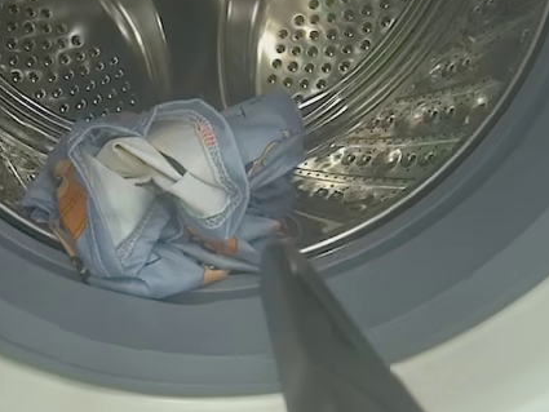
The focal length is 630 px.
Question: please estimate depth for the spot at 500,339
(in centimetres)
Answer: 30.6

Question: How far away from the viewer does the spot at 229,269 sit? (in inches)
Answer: 13.5

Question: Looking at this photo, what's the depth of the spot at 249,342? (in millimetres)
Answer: 299

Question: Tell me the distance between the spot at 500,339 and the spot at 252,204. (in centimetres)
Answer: 13.3

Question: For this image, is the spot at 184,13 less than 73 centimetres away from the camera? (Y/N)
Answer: Y.

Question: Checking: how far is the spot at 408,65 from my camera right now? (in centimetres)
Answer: 57.5

